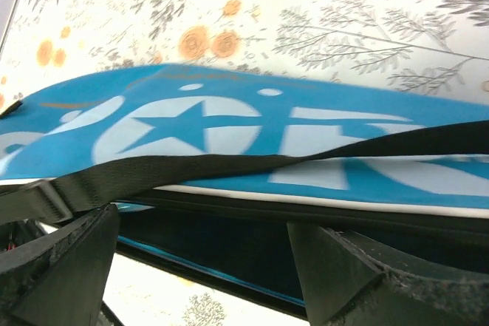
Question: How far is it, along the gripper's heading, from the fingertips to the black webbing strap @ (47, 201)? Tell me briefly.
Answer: Around 0.5 in forward.

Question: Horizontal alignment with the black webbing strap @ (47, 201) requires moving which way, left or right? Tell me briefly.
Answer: The black webbing strap @ (47, 201)? left.

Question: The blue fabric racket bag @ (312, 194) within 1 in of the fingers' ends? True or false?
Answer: False

